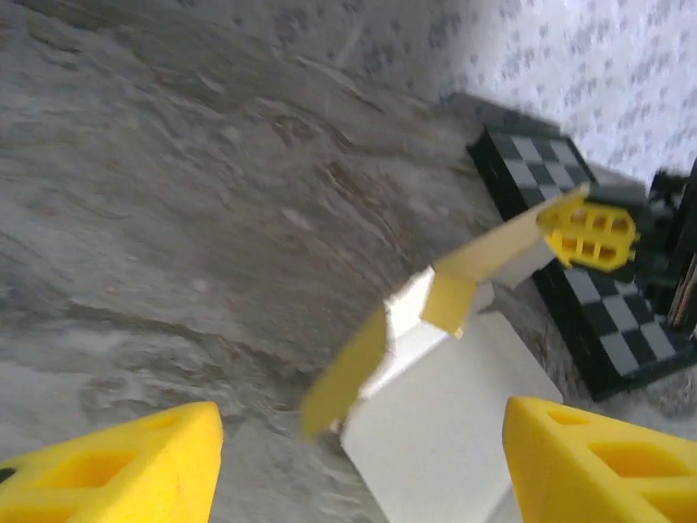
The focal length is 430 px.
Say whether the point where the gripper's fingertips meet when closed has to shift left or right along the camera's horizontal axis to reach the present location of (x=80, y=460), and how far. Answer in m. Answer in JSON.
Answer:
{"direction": "left", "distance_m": 0.046}

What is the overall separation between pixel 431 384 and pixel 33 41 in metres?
0.471

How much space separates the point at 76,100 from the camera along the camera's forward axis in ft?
1.219

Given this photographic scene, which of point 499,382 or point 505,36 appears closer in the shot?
point 499,382

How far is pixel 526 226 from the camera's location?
0.945 feet

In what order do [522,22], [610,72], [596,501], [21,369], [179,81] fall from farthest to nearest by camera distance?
1. [610,72]
2. [522,22]
3. [179,81]
4. [21,369]
5. [596,501]

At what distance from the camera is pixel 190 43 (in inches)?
18.33

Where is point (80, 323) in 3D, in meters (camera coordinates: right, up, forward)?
(-0.187, -0.042, 0.289)

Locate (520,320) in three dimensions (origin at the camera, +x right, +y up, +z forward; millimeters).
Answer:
(183, -64, 468)

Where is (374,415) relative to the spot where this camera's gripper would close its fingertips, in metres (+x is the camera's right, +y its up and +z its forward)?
(0.014, -0.085, 0.240)

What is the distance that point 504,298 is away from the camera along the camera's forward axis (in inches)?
18.73

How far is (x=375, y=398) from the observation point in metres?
0.341

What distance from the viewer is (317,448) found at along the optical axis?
12.38 inches

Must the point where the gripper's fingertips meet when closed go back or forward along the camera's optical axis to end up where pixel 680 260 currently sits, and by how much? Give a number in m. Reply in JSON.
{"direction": "forward", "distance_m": 0.147}

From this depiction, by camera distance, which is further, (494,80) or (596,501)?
(494,80)

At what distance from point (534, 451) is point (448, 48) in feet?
1.838

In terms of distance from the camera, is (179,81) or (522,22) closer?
(179,81)

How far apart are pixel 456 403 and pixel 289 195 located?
24.8 centimetres

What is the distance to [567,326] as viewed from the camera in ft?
1.566

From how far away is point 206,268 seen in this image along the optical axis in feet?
1.139

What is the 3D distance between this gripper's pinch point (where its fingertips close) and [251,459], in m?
0.235

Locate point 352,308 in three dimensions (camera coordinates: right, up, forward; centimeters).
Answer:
(-0.1, -4.2, 38.6)

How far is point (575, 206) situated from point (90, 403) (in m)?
0.335

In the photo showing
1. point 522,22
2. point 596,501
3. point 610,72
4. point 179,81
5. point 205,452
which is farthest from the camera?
point 610,72

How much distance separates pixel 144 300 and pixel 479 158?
1.462 feet

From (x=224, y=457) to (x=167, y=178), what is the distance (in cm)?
23.5

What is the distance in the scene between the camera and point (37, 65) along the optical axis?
37.2 cm
